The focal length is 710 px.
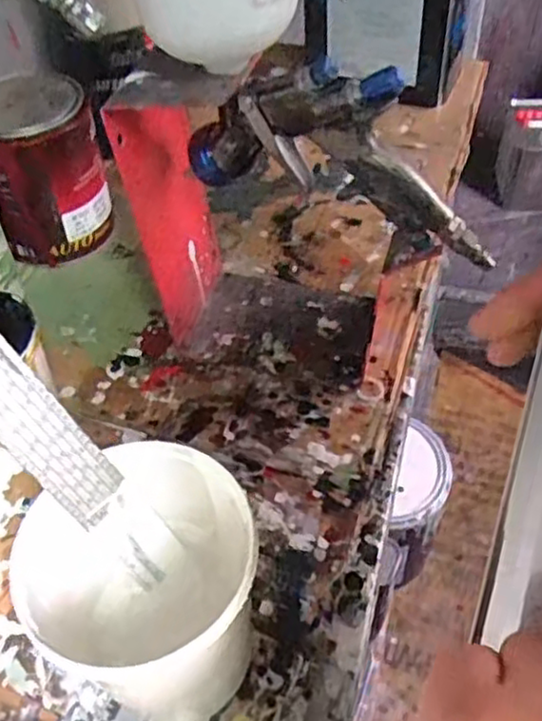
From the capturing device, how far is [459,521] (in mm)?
1446

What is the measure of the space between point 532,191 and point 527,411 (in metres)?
1.283

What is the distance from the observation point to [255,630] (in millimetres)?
419

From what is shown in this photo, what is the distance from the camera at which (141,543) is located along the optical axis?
0.391 metres

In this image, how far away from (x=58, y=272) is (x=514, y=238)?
1170 millimetres

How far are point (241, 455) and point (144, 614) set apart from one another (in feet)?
0.435

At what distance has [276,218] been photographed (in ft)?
2.178

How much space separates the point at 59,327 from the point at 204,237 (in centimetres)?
14.4

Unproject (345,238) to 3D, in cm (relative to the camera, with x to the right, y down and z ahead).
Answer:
(6.8, -11.2, 64.5)

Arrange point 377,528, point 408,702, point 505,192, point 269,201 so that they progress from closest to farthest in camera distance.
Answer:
point 377,528
point 269,201
point 408,702
point 505,192

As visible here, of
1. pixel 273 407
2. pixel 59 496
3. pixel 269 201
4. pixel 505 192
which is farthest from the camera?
pixel 505 192

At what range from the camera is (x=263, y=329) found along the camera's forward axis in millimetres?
572

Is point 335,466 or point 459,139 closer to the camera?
point 335,466

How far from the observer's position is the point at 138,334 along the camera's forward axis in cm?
58.0

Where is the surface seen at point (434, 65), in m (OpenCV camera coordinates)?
(0.176, -0.320, 0.755)

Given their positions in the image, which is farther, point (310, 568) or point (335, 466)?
point (335, 466)

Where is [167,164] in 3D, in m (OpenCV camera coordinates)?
(-0.074, -0.140, 0.498)

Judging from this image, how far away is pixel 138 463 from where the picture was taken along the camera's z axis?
1.204 ft

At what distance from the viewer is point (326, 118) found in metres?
0.410

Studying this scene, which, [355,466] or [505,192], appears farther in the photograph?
[505,192]

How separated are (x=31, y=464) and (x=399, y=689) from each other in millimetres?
1084

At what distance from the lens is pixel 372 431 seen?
506 millimetres

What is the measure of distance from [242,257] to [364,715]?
59.7cm
